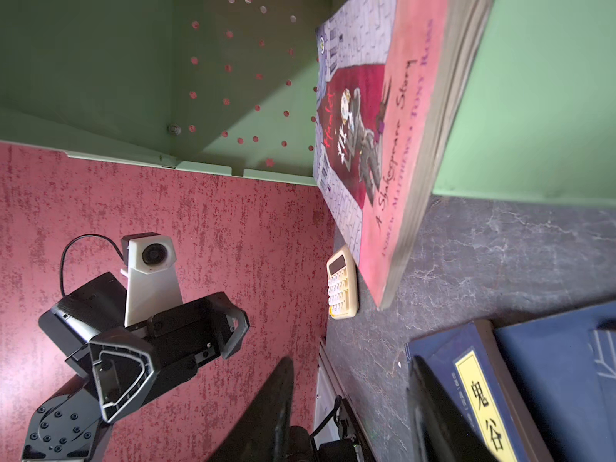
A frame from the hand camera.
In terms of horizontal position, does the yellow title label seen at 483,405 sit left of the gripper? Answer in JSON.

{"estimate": false}

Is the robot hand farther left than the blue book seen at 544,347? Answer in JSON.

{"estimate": true}

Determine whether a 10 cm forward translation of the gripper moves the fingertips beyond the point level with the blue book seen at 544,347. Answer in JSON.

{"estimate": true}

